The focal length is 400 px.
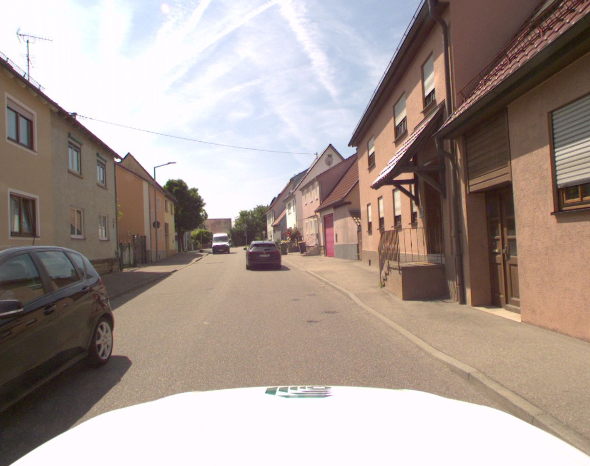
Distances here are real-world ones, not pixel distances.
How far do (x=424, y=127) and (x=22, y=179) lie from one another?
11.9 m

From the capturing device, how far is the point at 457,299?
325 inches

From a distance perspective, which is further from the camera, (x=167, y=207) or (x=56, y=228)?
(x=167, y=207)

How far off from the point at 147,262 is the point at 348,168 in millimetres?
16856

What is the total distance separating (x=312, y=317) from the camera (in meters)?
7.28

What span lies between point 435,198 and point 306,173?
114ft

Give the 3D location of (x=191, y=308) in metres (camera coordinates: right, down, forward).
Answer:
(-2.29, 1.64, 8.87)

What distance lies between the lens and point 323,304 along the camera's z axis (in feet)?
29.4

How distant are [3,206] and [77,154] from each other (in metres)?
6.84

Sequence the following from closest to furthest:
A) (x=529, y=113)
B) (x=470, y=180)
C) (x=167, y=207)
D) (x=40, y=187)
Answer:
(x=529, y=113) → (x=470, y=180) → (x=40, y=187) → (x=167, y=207)

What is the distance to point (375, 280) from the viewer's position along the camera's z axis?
12.3 m

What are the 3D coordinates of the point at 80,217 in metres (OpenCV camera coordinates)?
(-9.44, -0.65, 17.73)

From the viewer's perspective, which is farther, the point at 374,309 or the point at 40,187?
the point at 40,187

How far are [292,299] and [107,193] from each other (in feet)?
51.2

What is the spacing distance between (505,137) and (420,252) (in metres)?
4.62

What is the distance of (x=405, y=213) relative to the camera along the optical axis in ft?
39.7

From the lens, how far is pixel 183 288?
13384mm

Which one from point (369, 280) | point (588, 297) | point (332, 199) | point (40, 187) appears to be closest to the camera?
point (588, 297)

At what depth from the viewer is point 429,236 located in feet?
32.8

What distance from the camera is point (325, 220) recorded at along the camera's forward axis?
30073 millimetres

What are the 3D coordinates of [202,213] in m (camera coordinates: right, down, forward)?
(-14.21, -3.00, 61.91)

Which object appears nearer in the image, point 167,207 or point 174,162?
point 174,162

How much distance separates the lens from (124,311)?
5.99 metres
